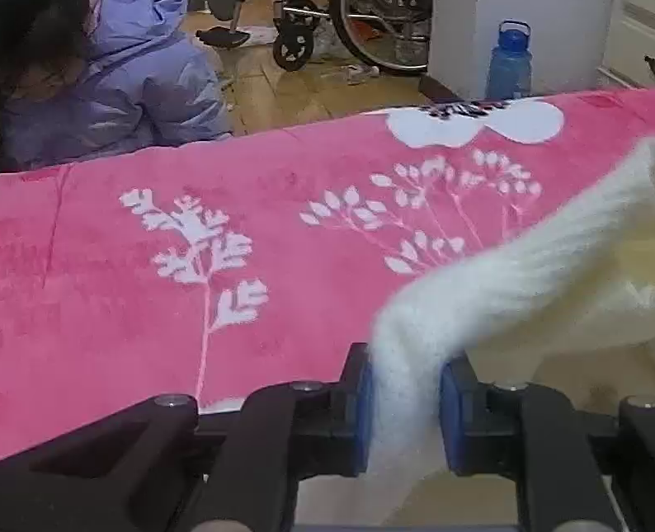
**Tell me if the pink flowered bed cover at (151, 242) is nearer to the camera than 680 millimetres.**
Yep

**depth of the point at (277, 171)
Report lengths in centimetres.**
53.5

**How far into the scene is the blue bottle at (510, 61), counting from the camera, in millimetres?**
1509

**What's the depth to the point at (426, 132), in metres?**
0.586

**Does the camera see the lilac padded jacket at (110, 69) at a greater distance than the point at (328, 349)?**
Yep

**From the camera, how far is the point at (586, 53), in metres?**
1.612

